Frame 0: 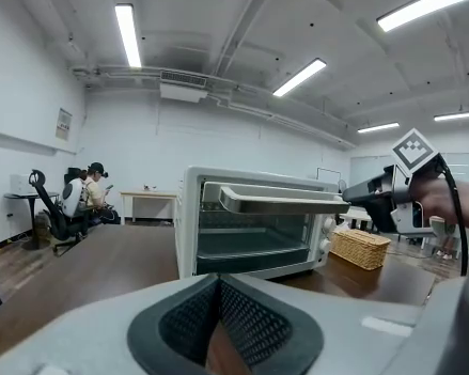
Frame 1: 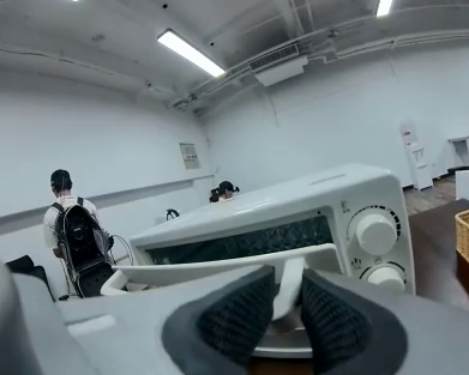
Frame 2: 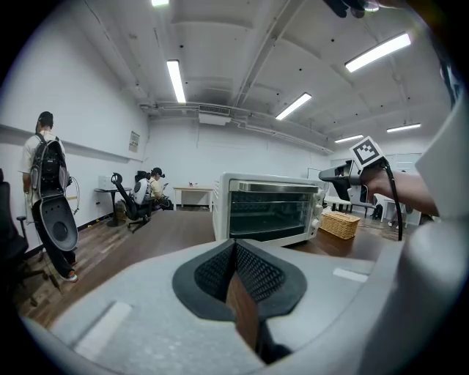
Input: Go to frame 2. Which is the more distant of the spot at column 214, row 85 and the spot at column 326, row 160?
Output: It would be the spot at column 326, row 160.
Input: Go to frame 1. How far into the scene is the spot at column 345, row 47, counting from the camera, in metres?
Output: Maybe 2.40 metres.
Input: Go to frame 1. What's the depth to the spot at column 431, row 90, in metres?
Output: That's 1.82 metres.
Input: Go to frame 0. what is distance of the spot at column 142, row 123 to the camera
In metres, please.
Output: Approximately 3.18 metres.
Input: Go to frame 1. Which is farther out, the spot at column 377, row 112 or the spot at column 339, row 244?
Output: I think the spot at column 377, row 112.
